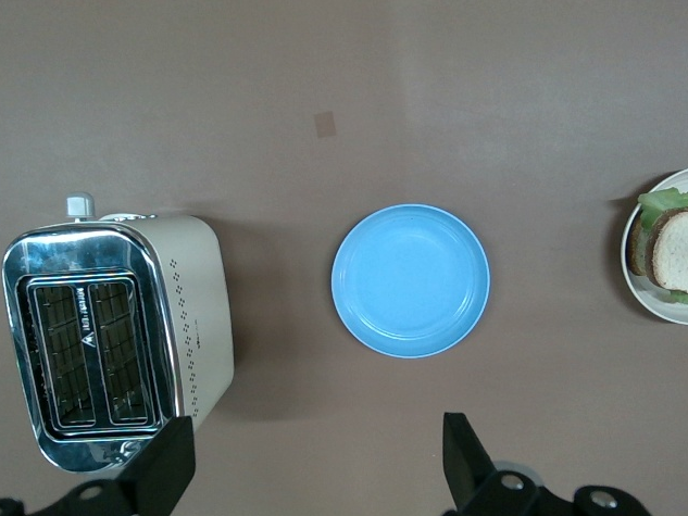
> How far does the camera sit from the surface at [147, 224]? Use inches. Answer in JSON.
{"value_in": 16.5}
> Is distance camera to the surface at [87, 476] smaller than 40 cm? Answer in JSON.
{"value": false}
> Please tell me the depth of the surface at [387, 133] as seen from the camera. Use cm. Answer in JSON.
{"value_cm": 52.9}
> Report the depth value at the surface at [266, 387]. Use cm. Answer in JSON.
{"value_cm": 58.6}
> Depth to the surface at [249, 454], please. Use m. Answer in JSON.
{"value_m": 0.603}
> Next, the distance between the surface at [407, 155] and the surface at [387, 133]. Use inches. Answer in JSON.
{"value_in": 1.5}
